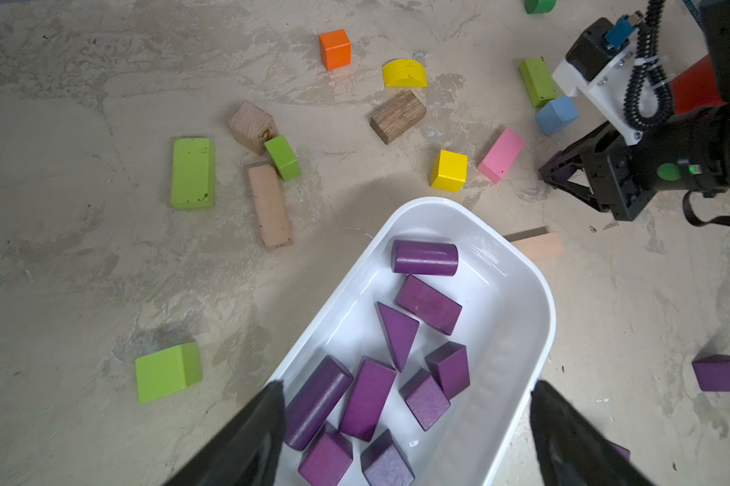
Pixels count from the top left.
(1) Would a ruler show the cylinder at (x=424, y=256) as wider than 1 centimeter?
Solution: yes
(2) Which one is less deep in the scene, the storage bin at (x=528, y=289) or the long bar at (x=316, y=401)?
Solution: the long bar
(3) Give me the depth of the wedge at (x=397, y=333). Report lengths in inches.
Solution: about 9.8 inches
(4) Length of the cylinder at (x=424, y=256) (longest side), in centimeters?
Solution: about 6.1 centimeters
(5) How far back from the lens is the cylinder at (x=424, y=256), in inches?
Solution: about 10.6 inches
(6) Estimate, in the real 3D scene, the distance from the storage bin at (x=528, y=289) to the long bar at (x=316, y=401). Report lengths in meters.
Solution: about 0.193 meters
